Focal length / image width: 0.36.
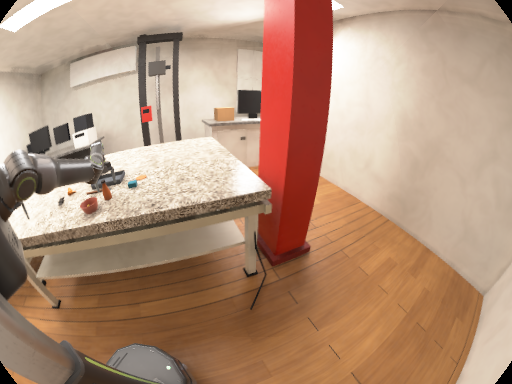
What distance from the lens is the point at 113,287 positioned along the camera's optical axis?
115.0 centimetres

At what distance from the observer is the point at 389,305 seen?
1.08 metres

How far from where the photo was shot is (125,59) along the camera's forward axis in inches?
100.38

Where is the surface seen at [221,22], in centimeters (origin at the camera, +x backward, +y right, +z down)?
(-244.7, -66.2, -325.4)

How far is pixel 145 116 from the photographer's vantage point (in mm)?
2851

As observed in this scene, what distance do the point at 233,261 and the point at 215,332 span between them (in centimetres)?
69.9

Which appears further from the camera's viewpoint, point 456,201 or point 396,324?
point 456,201

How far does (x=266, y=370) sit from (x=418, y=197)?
2.44 m

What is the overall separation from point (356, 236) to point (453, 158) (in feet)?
5.05

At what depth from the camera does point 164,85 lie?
3.43 m

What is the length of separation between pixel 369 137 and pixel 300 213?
180.5cm

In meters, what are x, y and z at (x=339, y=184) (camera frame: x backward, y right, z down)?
(-3.019, 1.466, -0.132)

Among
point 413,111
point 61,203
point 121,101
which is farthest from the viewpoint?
point 121,101

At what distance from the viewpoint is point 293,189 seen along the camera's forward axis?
4.276 ft

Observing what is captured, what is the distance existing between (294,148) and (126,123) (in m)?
4.22

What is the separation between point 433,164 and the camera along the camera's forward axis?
56.96 inches

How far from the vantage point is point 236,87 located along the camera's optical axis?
13.526ft

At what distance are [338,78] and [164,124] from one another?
3.84 metres

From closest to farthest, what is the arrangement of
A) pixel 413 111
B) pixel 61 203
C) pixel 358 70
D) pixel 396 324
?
pixel 61 203 → pixel 396 324 → pixel 413 111 → pixel 358 70

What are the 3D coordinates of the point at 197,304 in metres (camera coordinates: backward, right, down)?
(-1.187, -0.448, 0.862)

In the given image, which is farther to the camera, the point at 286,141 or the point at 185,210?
the point at 286,141

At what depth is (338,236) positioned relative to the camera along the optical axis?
75.66 inches

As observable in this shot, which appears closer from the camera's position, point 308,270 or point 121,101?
point 308,270
